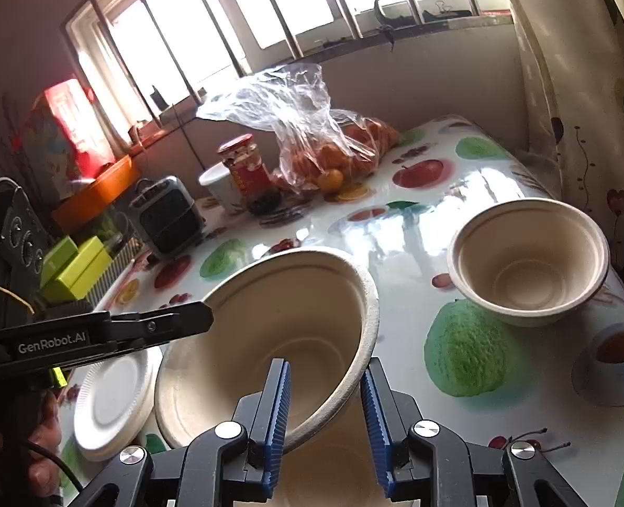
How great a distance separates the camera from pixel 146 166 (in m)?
0.823

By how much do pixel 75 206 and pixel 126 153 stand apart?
0.734 feet

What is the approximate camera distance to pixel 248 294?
7.93 inches

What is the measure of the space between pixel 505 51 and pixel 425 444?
775 millimetres

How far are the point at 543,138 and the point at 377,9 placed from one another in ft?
1.542

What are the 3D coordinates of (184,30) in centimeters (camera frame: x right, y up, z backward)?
(-31.5, 56.3, -61.6)

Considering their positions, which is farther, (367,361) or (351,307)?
(351,307)

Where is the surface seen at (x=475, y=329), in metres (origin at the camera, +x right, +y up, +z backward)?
(0.130, -0.058, -0.227)

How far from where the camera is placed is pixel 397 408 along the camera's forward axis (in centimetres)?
8.5

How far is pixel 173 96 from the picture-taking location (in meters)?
0.735

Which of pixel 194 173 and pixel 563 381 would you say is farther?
pixel 194 173

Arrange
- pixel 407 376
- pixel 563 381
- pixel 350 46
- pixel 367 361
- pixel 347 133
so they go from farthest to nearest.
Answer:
pixel 350 46 → pixel 347 133 → pixel 407 376 → pixel 563 381 → pixel 367 361

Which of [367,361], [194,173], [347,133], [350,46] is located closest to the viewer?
[367,361]

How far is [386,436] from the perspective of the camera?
7.2cm

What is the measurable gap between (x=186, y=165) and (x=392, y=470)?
893 millimetres

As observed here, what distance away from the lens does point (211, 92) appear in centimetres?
72.2

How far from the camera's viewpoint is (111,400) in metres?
0.323

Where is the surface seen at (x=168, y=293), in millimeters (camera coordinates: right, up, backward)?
(-229, -59, -477)

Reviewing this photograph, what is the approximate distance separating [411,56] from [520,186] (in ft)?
1.380

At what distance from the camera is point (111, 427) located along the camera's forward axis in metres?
0.289

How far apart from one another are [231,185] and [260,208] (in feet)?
0.257

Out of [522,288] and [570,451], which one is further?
[522,288]

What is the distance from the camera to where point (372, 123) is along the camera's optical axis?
0.533m
